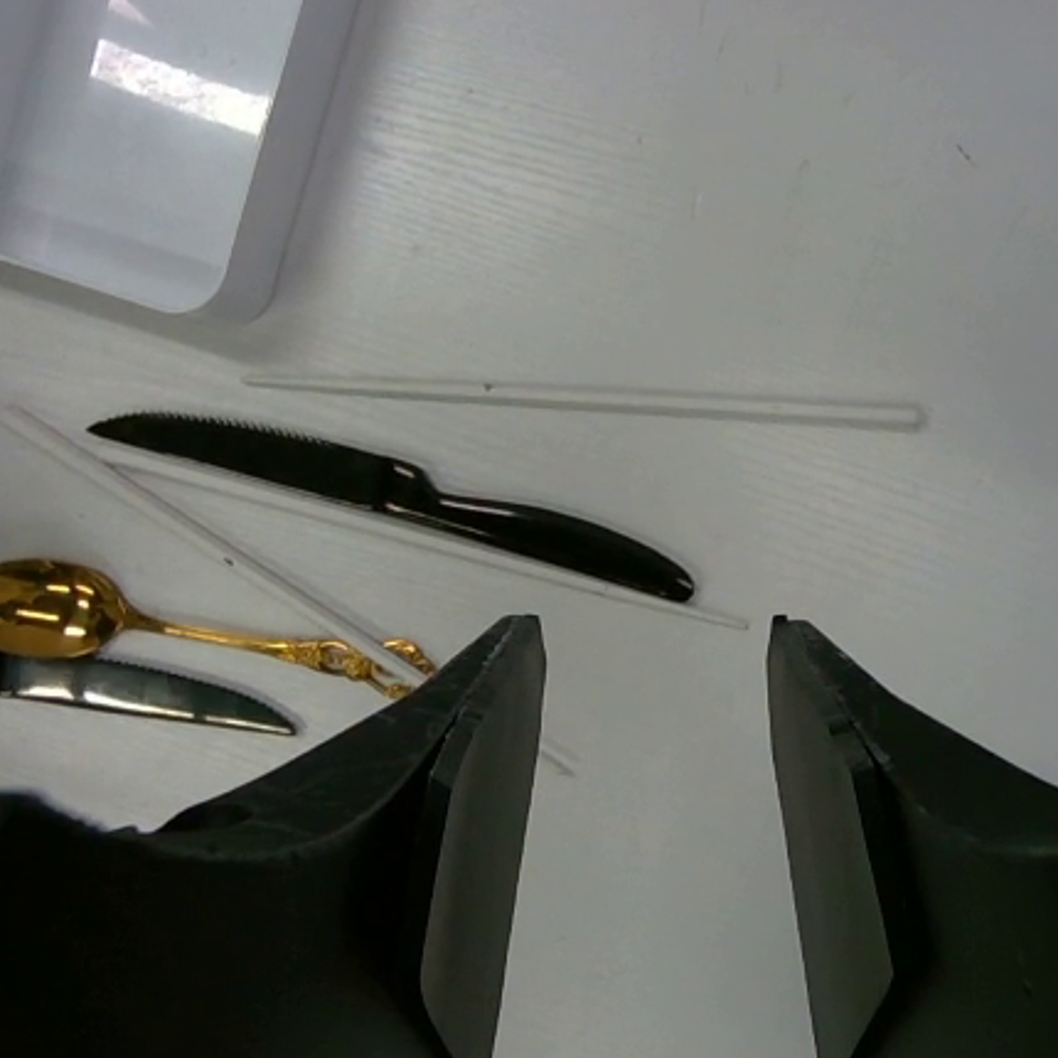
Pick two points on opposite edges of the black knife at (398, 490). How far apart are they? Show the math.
Real size: about 19.9 cm
Endpoints: (134, 415), (688, 573)
Size in the image = sqrt((688 - 134)^2 + (573 - 415)^2) = 576 px
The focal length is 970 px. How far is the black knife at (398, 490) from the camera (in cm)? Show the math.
Distance = focal length * real size / size in the image = 970 * 19.9 / 576 = 33.5 cm
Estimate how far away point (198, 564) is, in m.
0.337
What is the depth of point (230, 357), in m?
0.333
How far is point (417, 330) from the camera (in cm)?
33.1
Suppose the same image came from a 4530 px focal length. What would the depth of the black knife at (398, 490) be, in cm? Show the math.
Distance = focal length * real size / size in the image = 4530 * 19.9 / 576 = 156.5 cm
